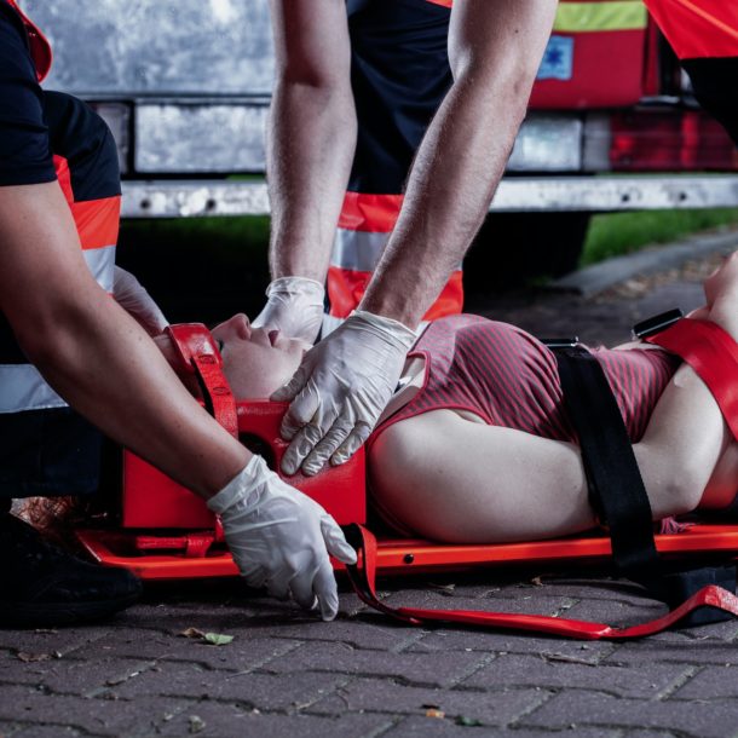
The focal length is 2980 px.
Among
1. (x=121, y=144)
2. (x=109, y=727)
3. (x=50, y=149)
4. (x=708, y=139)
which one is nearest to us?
(x=109, y=727)

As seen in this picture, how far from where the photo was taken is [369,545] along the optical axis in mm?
5078

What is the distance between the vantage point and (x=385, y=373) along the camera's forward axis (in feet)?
17.6

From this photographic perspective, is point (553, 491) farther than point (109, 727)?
Yes

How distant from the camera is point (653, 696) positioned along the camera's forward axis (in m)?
4.27

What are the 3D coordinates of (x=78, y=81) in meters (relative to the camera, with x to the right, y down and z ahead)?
(-0.88, -0.87, 9.02)

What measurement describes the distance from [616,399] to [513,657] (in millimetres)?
1047

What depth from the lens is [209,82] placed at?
9352mm

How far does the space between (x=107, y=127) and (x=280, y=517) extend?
128 centimetres

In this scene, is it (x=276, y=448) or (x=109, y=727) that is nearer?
(x=109, y=727)

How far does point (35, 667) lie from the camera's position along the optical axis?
4.58m

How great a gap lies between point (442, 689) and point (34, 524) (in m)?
1.80

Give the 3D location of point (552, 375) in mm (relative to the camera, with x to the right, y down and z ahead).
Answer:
(347, 13, 5641)

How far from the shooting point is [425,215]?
5559 mm

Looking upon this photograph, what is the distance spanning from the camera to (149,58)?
30.1ft

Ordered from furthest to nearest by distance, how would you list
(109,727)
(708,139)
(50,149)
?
(708,139) > (50,149) > (109,727)

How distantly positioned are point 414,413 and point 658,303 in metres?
8.19

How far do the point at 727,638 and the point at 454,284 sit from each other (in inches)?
138

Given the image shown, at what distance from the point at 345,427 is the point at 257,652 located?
2.28 feet

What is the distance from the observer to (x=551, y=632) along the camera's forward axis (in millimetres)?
4844

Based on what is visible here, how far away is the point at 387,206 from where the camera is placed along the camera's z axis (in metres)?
8.16

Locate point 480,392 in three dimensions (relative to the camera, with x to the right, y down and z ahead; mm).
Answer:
(211, 44, 5605)
